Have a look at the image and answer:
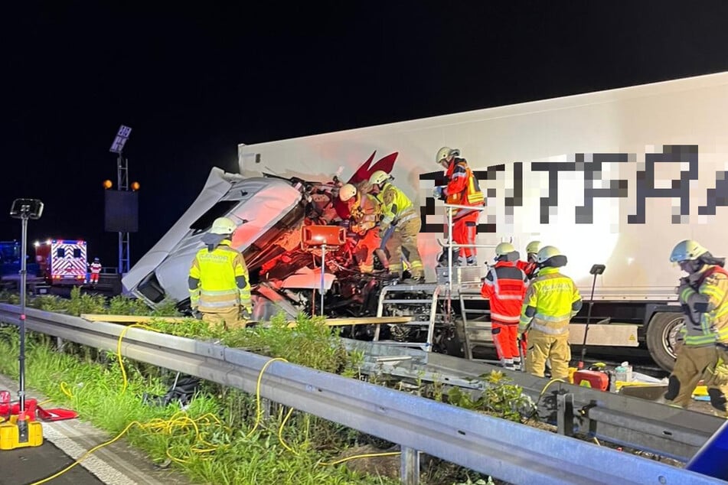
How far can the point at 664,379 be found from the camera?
7773 millimetres

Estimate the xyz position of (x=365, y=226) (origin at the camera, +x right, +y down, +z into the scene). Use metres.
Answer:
(0.02, -0.24, 10.49)

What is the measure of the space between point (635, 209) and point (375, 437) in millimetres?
5323

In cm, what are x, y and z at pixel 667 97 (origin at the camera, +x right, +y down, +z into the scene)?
(358, -171, 812)

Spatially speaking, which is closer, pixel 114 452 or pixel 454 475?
pixel 454 475

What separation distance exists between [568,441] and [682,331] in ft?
14.1

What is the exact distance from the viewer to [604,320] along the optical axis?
8719 mm

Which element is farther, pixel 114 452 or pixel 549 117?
pixel 549 117

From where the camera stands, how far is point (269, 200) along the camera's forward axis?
10.4m

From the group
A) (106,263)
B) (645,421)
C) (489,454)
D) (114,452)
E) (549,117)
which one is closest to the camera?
(489,454)

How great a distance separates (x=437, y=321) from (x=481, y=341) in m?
0.84

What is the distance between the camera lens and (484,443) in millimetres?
2934

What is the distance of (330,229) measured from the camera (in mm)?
9859

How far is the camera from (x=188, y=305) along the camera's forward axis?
388 inches

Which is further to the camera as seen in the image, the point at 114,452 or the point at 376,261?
the point at 376,261

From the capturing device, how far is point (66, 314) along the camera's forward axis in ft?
24.1

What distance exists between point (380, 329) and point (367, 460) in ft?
16.1

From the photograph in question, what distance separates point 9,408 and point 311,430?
241 cm

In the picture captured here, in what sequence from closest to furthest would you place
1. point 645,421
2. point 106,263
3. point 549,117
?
point 645,421 → point 549,117 → point 106,263

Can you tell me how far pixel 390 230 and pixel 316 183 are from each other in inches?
81.4

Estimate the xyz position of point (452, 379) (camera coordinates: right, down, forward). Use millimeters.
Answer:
(620, 954, 4809)

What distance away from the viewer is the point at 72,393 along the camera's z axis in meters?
6.20

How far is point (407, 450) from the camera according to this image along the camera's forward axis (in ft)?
11.4
